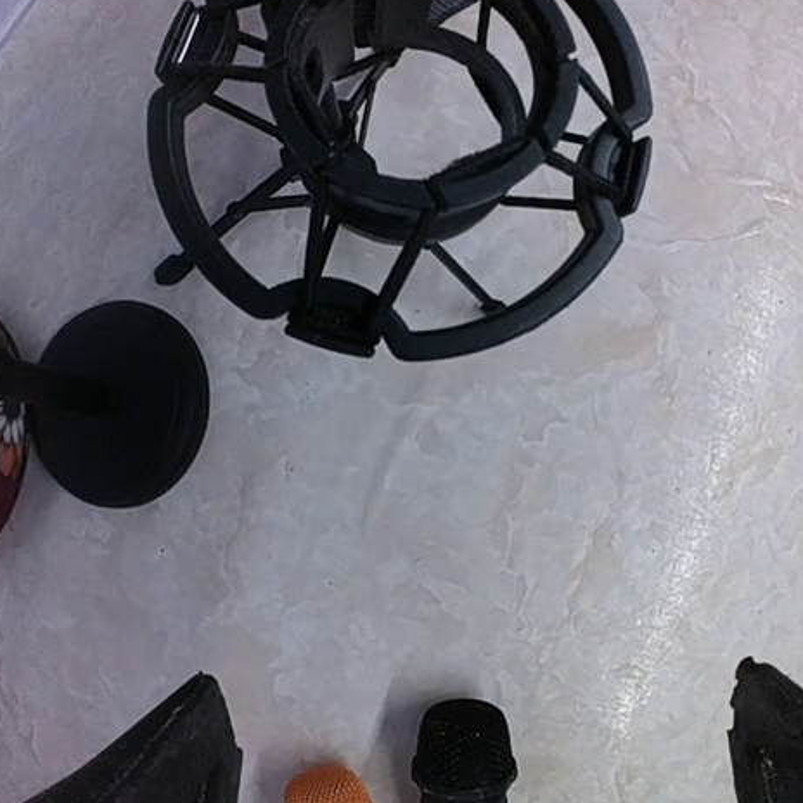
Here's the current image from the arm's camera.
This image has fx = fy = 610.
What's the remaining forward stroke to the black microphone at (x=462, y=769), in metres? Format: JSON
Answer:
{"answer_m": 0.083}
